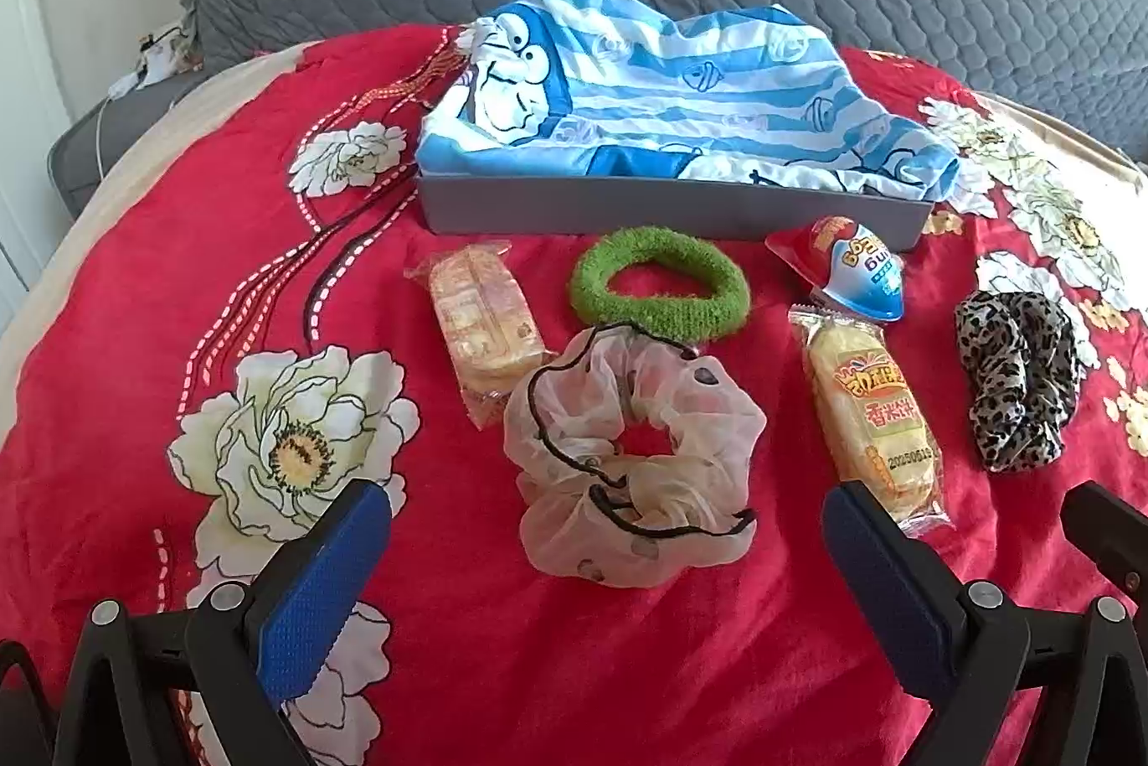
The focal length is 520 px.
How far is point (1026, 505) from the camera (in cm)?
17.0
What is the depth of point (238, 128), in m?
0.334
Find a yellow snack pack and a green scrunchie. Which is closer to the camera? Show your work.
Yellow snack pack: pixel (877, 434), depth ≈ 17.3 cm
Green scrunchie: pixel (691, 321), depth ≈ 22.3 cm
Comparison: 17.3 < 22.3
Answer: yellow snack pack
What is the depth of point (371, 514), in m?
0.098
